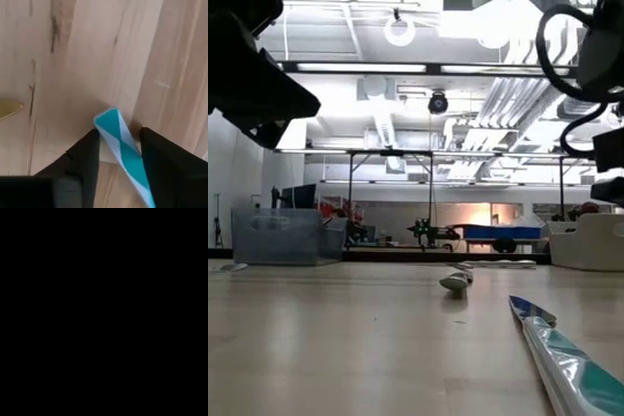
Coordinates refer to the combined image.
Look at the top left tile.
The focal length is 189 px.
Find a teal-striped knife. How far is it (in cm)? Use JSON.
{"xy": [122, 146], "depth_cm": 9.8}
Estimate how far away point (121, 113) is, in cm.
10.8
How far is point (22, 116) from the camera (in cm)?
10.5
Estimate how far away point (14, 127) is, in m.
0.11
